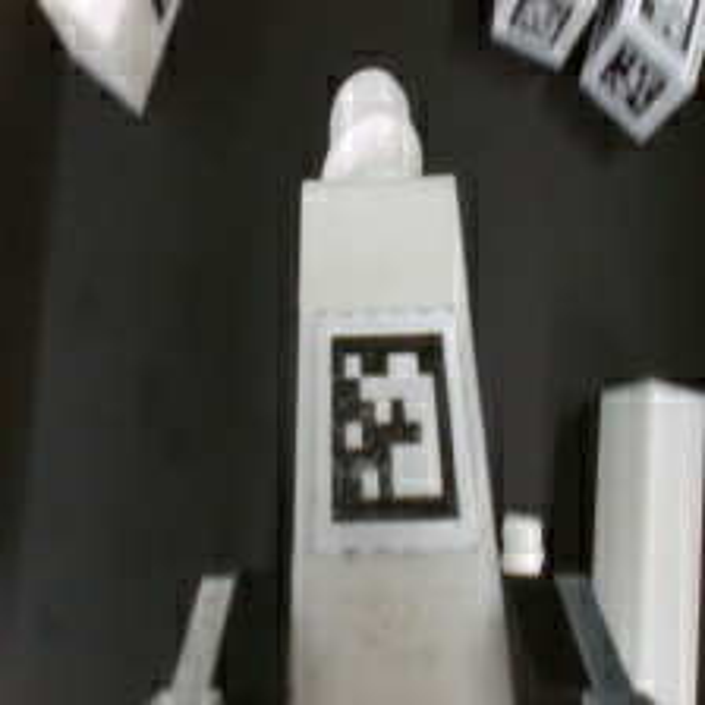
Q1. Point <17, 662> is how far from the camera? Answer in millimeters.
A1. The camera is 175 millimeters from point <17, 662>.

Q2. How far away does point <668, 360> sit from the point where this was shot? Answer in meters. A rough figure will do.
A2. Around 0.20 meters.

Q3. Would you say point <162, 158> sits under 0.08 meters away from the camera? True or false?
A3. false

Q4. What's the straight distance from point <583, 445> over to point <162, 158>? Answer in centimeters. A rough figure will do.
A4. About 18 centimeters, straight-line.

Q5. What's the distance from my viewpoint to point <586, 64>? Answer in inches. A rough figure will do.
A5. Around 8 inches.

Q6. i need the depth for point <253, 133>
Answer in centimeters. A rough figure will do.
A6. Depth: 20 centimeters.

